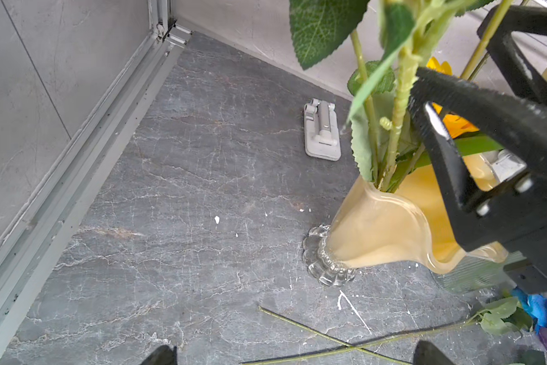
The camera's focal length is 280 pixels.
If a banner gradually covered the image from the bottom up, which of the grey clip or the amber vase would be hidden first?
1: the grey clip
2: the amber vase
2
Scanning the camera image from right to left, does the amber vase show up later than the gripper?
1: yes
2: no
2
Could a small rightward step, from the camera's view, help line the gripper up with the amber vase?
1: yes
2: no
1
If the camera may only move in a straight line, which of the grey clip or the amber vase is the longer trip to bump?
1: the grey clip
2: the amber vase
1
